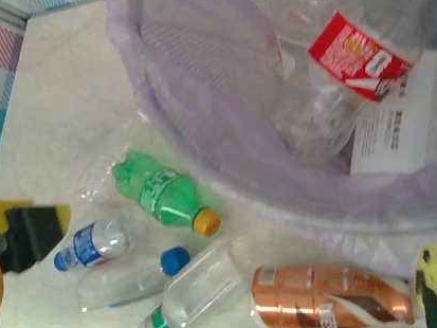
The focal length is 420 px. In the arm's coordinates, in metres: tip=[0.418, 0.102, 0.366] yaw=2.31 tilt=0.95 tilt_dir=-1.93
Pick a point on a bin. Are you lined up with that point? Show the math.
Bin: at (144, 85)
Spot straight below the gripper: (417, 262)
Gap right in the image ≈ -0.080 m
Gap up in the image ≈ 0.089 m
Image right, in the arm's axes = (cos(yaw), sin(yaw)) = (cos(2.31), sin(2.31)) = (-0.674, 0.739)
Image up, in the arm's axes = (-sin(yaw), cos(yaw)) = (-0.739, -0.674)
Move = gap right × image right + gap up × image up = -0.080 × (-0.674, 0.739) + 0.089 × (-0.739, -0.674) = (-0.012, -0.119) m
New position = tip + move = (0.418, 0.102) + (-0.012, -0.119) = (0.406, -0.017) m
Length of the move = √((-0.012)² + (-0.119)²) = 0.120 m
Lined up (within 0.02 m)? 0.120 ≥ 0.02, so no
